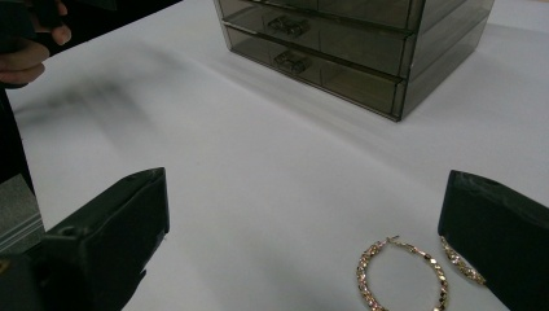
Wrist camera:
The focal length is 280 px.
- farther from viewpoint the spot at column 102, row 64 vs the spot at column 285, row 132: spot at column 102, row 64
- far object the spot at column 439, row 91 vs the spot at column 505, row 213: spot at column 439, row 91
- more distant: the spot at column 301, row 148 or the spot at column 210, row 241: spot at column 301, row 148
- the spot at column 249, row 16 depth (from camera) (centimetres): 28
